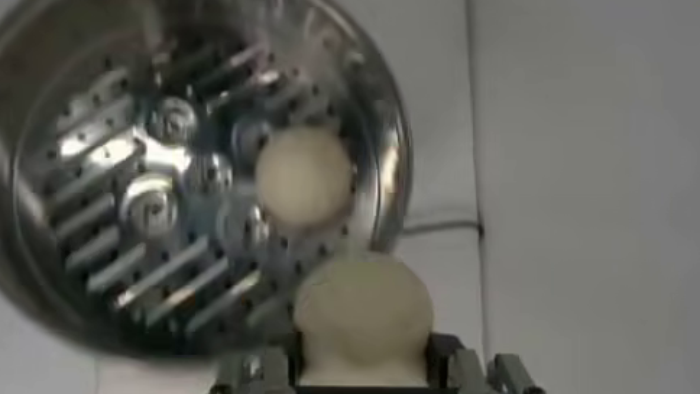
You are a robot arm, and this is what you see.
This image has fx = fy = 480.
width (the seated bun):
7.5cm.
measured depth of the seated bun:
35.8cm.
